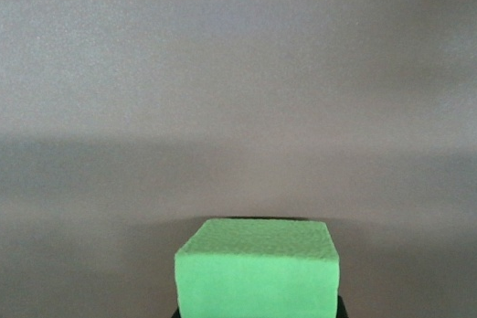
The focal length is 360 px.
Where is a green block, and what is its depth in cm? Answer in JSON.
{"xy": [258, 279], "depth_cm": 12.3}
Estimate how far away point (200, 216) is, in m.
0.188
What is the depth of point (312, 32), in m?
0.172
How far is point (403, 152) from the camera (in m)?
0.188
